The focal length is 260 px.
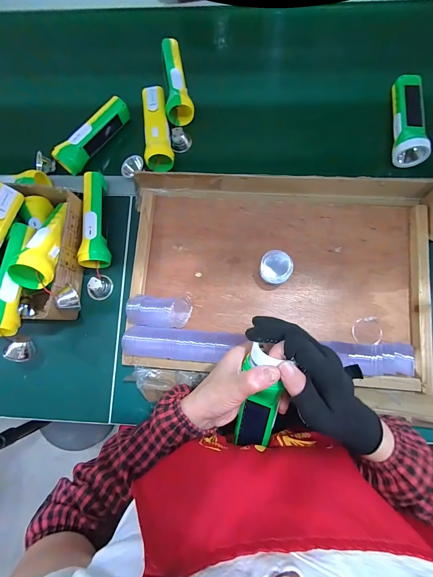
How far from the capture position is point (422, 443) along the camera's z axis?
28.4 centimetres

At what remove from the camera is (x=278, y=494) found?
210mm

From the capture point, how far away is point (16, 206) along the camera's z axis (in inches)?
15.99

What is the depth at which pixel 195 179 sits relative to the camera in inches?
17.67

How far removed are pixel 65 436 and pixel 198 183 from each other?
1.251 meters

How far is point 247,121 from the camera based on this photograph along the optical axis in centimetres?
101.2

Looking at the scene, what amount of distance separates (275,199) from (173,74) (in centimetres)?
30.0

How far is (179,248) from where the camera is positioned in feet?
1.529

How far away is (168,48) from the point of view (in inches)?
20.04

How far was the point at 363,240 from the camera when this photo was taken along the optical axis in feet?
1.494

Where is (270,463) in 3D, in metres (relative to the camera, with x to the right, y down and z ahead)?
(0.049, 0.159, 0.240)

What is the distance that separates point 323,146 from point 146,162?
2.491 ft

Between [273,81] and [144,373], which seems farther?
[273,81]

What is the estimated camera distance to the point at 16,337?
388 millimetres

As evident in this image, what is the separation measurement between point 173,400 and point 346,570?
0.648 feet

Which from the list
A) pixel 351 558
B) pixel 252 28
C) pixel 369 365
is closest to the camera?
pixel 351 558

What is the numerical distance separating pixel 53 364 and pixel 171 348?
228 mm

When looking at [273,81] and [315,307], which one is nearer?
[315,307]

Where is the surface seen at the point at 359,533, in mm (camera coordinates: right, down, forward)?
(104, 178, 191)

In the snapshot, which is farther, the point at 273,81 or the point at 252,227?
the point at 273,81

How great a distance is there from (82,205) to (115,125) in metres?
0.193

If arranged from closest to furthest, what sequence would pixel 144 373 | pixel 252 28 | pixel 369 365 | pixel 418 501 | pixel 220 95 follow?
pixel 418 501, pixel 369 365, pixel 144 373, pixel 252 28, pixel 220 95

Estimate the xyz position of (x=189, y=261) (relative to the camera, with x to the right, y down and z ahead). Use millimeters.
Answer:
(-48, -47, 464)
